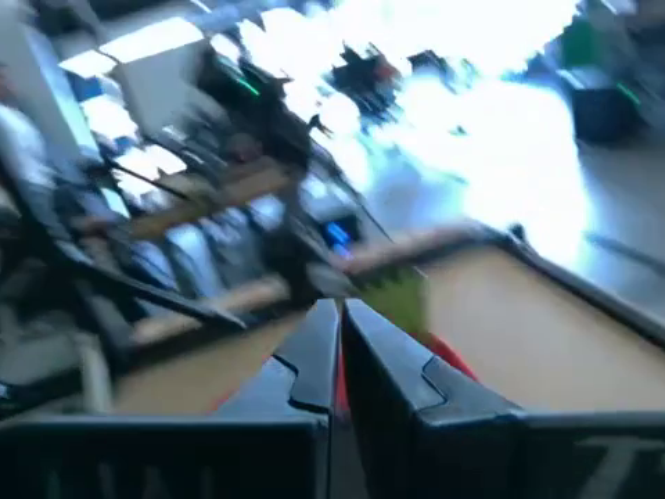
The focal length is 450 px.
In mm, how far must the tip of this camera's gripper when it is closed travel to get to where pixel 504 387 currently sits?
573

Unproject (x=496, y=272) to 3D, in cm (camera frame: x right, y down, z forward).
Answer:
(31.4, 4.4, 88.6)

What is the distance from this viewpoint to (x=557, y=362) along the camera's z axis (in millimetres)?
621

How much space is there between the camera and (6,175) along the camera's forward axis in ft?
2.188

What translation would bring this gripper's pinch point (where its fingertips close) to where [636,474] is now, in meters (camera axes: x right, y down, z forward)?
(0.021, 0.000, -0.072)

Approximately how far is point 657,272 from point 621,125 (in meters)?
2.283

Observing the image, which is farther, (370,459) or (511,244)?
(511,244)

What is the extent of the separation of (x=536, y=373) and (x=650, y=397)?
0.124m

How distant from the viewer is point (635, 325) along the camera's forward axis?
634 mm

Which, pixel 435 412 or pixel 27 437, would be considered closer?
pixel 27 437

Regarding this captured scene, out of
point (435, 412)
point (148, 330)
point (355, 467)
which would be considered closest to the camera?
point (435, 412)

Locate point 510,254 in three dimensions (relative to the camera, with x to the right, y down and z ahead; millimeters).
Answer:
(356, 10, 930)

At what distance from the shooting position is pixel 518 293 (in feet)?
2.622

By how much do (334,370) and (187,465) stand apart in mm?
39

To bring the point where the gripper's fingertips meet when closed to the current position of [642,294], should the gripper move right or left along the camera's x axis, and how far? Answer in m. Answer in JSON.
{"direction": "right", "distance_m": 1.471}

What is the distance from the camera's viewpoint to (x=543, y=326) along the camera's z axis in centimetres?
69.8

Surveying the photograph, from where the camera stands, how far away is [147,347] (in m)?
0.828

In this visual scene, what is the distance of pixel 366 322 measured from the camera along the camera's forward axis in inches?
3.61

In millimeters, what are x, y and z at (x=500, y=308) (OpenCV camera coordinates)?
(281, 98, 773)

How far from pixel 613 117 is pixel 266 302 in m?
4.339

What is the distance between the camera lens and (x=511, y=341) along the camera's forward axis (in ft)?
2.267

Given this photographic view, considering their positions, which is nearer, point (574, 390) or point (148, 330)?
point (574, 390)

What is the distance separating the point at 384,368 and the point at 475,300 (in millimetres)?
795

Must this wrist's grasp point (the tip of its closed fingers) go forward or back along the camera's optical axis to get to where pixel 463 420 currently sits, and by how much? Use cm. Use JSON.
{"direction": "back", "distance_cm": 5.2}

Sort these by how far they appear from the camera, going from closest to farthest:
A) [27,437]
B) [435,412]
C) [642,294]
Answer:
[27,437], [435,412], [642,294]

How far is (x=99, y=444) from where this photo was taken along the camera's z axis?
0.110 ft
